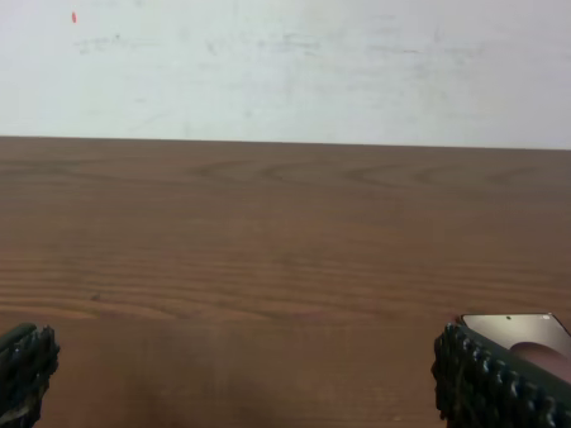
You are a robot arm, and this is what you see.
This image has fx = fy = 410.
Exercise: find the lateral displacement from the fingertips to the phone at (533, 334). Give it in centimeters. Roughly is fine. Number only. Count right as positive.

22

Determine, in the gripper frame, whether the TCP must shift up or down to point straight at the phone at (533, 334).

down

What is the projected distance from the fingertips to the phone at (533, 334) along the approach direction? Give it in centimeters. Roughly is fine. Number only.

16

